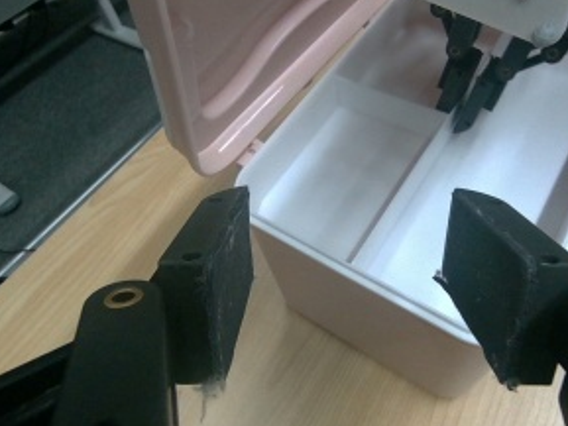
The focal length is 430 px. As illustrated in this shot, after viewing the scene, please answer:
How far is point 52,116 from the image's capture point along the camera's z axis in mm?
1490

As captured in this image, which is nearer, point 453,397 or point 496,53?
point 496,53

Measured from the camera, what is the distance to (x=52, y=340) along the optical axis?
0.343 meters

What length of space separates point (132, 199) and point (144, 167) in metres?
0.038

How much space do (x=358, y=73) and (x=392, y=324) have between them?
166 mm

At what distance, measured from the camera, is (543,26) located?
159mm

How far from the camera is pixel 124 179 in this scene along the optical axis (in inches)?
16.85

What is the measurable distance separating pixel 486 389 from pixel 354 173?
6.52 inches

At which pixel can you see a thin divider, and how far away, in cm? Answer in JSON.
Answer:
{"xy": [405, 195], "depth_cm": 23.0}

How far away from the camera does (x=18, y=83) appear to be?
5.370ft

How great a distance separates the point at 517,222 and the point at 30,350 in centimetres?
37.0

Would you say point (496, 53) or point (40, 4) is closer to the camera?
point (496, 53)

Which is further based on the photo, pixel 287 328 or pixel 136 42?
pixel 136 42

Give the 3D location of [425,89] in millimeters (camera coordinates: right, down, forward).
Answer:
(95, -83, 280)

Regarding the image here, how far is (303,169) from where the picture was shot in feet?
0.853

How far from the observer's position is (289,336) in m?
0.313

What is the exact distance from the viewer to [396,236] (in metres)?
0.225

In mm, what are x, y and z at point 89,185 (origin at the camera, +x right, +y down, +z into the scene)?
(-566, -81, 1280)
